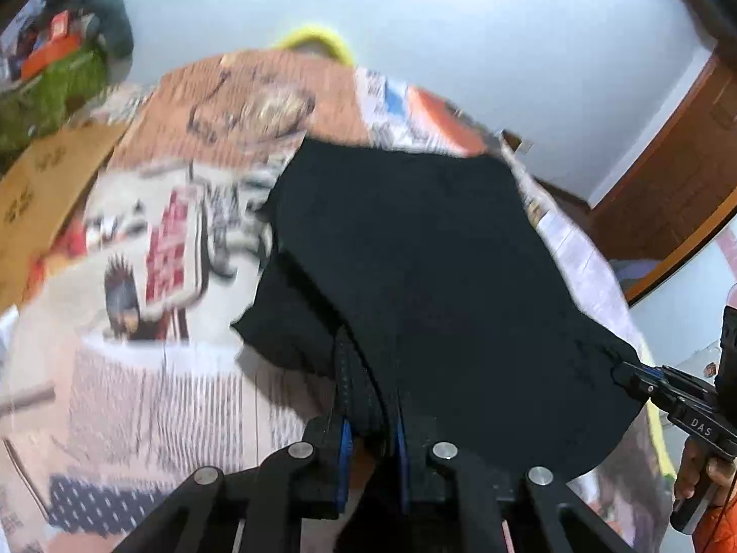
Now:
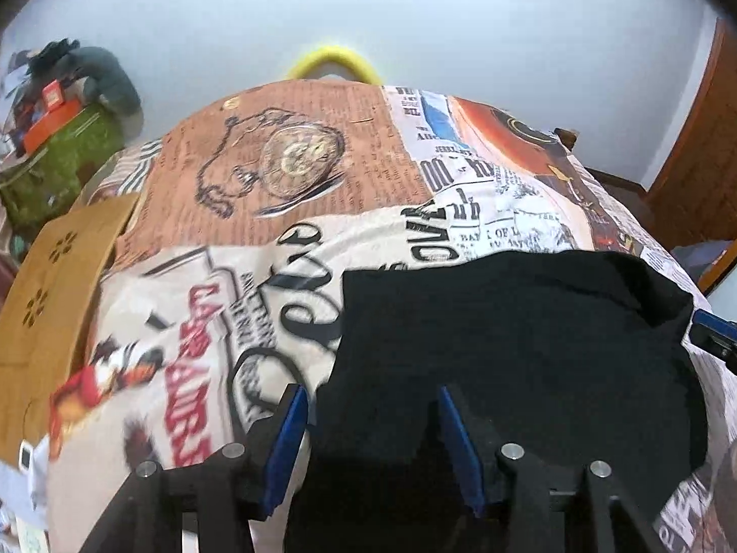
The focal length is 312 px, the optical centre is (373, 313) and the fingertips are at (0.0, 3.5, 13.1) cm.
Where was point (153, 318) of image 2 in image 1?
[140, 204]
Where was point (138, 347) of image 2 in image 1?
[125, 220]
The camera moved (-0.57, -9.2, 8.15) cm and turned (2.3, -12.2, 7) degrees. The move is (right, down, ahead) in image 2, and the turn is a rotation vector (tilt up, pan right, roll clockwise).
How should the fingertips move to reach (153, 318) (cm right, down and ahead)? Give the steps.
In image 1: (140, 204)
Lens distortion: too large to triangulate
Depth ≈ 26.7 cm
Right of the camera ≈ -23.0 cm
Down from the camera ≈ 0.5 cm
From the fingertips = (right, down, depth) − fingertips = (-23.0, 0.5, 26.7) − (0.0, 3.5, 13.1) = (-23.0, -3.0, 13.6) cm
Between the fingers? no
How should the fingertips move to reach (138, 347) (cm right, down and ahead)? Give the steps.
In image 1: (125, 220)
Lens distortion: too large to triangulate
Depth ≈ 22.5 cm
Right of the camera ≈ -21.6 cm
Down from the camera ≈ 3.1 cm
From the fingertips = (right, down, depth) − fingertips = (-21.6, 3.1, 22.5) − (0.0, 3.5, 13.1) = (-21.6, -0.4, 9.4) cm
Between the fingers? no
